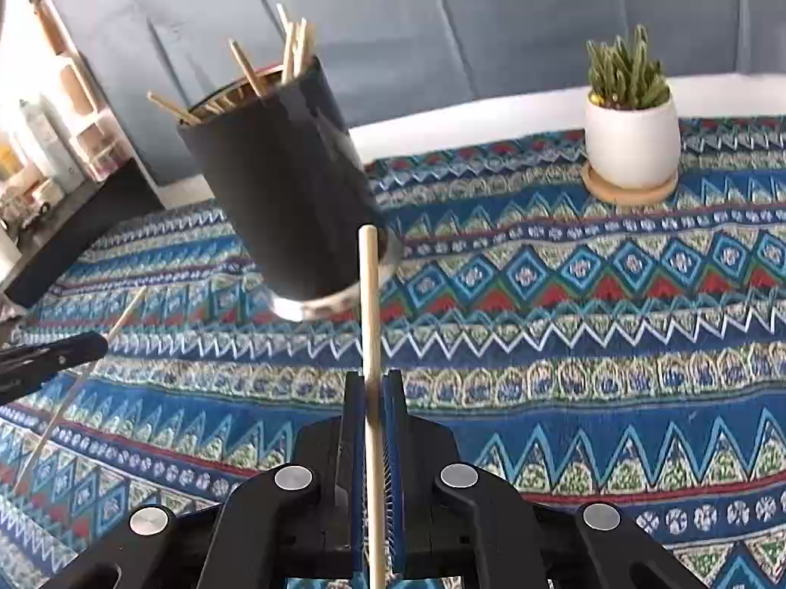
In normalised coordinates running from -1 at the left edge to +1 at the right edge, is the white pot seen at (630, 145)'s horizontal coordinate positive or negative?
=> positive
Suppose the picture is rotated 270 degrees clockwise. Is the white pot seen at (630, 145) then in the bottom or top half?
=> top
